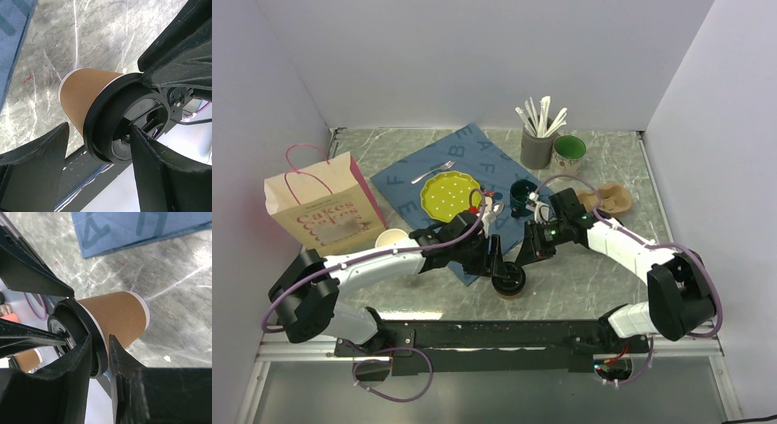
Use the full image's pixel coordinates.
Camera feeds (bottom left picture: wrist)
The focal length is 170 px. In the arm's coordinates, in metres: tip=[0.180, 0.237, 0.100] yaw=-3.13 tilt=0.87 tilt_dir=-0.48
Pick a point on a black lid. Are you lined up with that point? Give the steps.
Black lid: pixel (68, 318)
Spot straight below the gripper: (100, 338)
Gap right in the picture ≈ -0.032 m
Gap up in the picture ≈ 0.010 m
Picture right, in the arm's axes = (cos(yaw), sin(yaw)) = (cos(-3.13), sin(-3.13)) = (-1.000, -0.012)
Picture up, in the arm's axes = (-sin(yaw), cos(yaw)) = (0.012, -1.000)
Move = gap right · picture right + gap up · picture up = -0.032 · (-1.000, -0.012) + 0.010 · (0.012, -1.000) = (0.032, -0.010) m
New position = tip + move = (0.180, 0.237) + (0.032, -0.010) = (0.212, 0.227) m
Length of the move = √(0.032² + (-0.010)²) = 0.034 m
Lined up (within 0.02 m)? 0.034 ≥ 0.02, so no
